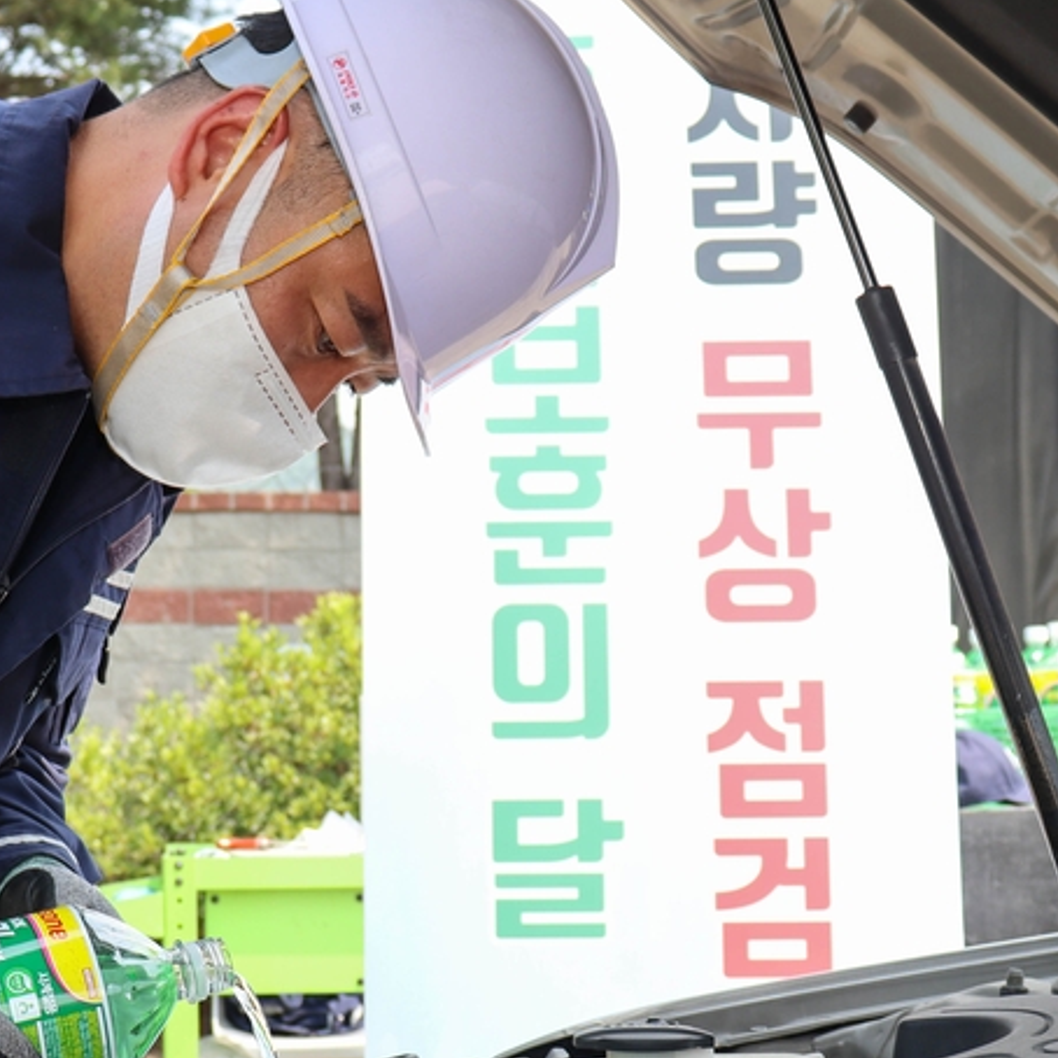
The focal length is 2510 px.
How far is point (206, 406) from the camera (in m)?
1.297
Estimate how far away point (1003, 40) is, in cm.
105.7
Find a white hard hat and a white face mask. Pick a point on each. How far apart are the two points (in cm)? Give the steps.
White hard hat: at (455, 150), depth ≈ 124.8 cm
White face mask: at (206, 348), depth ≈ 127.5 cm
Offset across the image ≈ 15.7 cm
Depth offset = 127.5 - 124.8 = 2.7 cm
Straight-line distance = sqrt(offset across the image^2 + depth offset^2) = sqrt(15.7^2 + 2.7^2) = 15.9 cm
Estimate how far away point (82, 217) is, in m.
1.282
